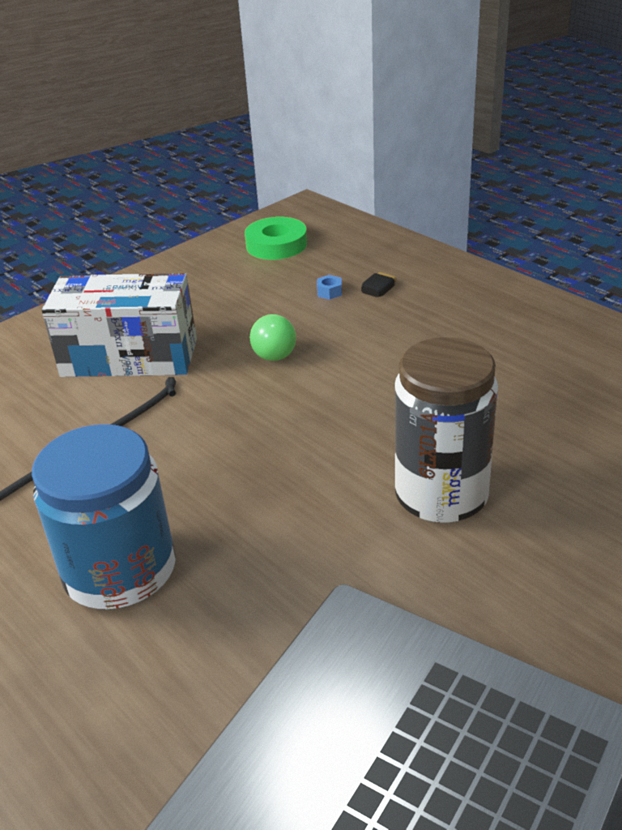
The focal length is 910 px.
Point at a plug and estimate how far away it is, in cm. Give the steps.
Pixel: (378, 284)
Edge pixels: (364, 280), (391, 288)
Apparent size = √((391 - 364)² + (288 - 280)²) = 28 px
Real size ≈ 3.0 cm
Distance = focal length · real size / apparent size = 910 · 3.0 / 28 = 97.5 cm
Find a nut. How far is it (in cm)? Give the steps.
Pixel: (329, 287)
Edge pixels: (317, 287), (341, 287)
Apparent size = 341 - 317 = 24 px
Real size ≈ 2.5 cm
Distance = focal length · real size / apparent size = 910 · 2.5 / 24 = 94.8 cm
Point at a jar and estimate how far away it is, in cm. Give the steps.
Pixel: (445, 428)
Edge pixels: (446, 337), (446, 521)
Apparent size = 521 - 337 = 184 px
Real size ≈ 13.8 cm
Distance = focal length · real size / apparent size = 910 · 13.8 / 184 = 68.2 cm
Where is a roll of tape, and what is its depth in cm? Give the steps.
Pixel: (275, 237)
Edge pixels: (245, 238), (306, 238)
Apparent size = 306 - 245 = 61 px
Real size ≈ 7.0 cm
Distance = focal length · real size / apparent size = 910 · 7.0 / 61 = 104.4 cm
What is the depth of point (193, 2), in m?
3.180
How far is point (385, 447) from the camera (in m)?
0.768
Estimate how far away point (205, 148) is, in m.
3.237
